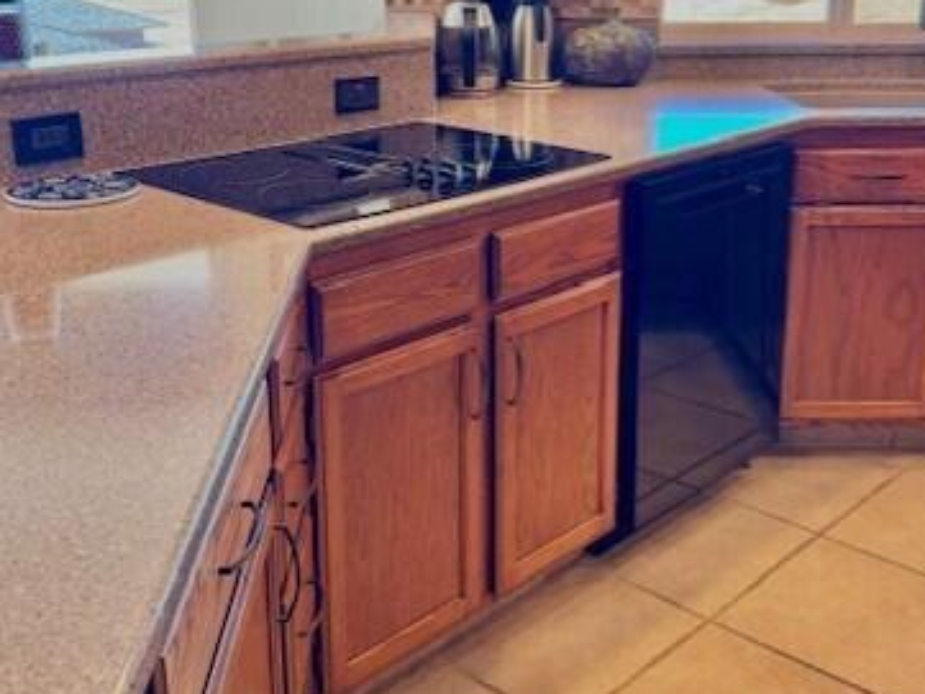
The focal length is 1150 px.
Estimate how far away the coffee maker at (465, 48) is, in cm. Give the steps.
Opposite edges: (468, 0), (468, 96)
Physical size ~ 25.1 cm
Size in the image = 96 - 0 = 96 px
Depth = focal length * physical size / size in the image = 1150 * 25.1 / 96 = 300.7 cm
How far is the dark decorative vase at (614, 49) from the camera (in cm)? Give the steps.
Opposite edges: (562, 53), (655, 53)
Physical size ~ 26.0 cm
Size in the image = 655 - 562 = 93 px
Depth = focal length * physical size / size in the image = 1150 * 26.0 / 93 = 321.5 cm
